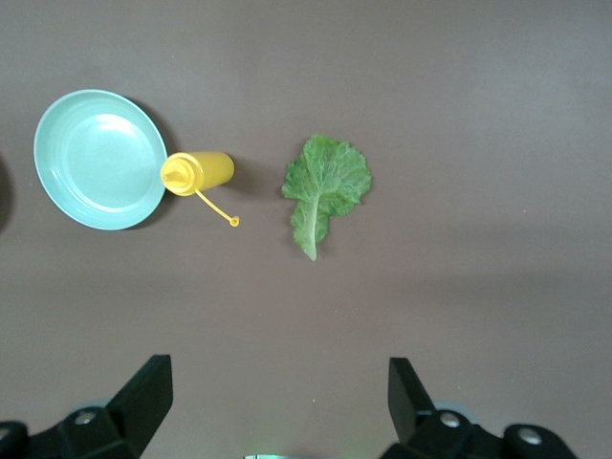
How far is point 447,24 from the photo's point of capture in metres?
0.48

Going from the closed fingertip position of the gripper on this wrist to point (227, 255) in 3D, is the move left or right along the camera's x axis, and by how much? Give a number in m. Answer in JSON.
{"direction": "left", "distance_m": 0.115}

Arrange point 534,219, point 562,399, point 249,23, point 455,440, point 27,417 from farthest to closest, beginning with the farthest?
point 27,417 → point 562,399 → point 534,219 → point 249,23 → point 455,440

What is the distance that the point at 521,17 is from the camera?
473 millimetres

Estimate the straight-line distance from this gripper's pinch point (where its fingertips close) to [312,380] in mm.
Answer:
494

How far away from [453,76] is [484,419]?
546mm

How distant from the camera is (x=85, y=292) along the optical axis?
0.61 m

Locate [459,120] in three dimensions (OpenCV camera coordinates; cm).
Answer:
(20.8, -15.3, 50.8)

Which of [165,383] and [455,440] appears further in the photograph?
[165,383]

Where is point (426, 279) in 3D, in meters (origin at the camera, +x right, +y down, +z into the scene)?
(0.181, 0.074, 0.564)

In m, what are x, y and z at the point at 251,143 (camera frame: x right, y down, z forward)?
(-0.081, -0.126, 0.533)

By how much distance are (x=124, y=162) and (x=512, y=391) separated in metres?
0.71

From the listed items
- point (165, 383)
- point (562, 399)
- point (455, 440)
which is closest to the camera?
point (455, 440)

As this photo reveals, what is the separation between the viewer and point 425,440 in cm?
9.6

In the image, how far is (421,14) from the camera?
1.575 feet

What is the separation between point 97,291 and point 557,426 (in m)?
0.79

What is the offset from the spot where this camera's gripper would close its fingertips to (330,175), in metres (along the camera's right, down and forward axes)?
(0.042, -0.138, 0.356)

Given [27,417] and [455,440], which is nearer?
[455,440]

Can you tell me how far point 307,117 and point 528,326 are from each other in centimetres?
46.5

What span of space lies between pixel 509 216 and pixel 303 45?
0.38 m

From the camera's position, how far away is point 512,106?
1.636 feet

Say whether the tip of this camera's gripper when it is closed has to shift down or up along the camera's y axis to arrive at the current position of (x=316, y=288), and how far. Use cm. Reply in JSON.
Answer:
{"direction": "down", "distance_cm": 3.0}

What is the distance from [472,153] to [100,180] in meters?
0.55

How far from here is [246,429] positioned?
652 millimetres

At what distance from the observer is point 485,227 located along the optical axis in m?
0.54

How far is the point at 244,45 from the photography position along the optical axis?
0.50 m

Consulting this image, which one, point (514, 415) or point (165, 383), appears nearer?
point (165, 383)
